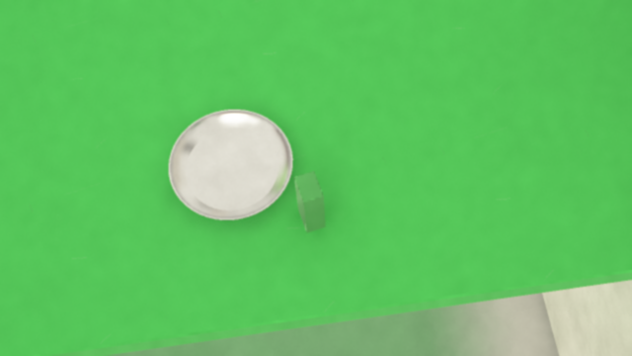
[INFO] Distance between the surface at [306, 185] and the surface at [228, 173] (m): 0.124 m
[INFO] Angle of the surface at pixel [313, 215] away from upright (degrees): 0°
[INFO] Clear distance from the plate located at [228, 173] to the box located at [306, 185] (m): 0.020 m
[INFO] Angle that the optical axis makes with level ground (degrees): 63°
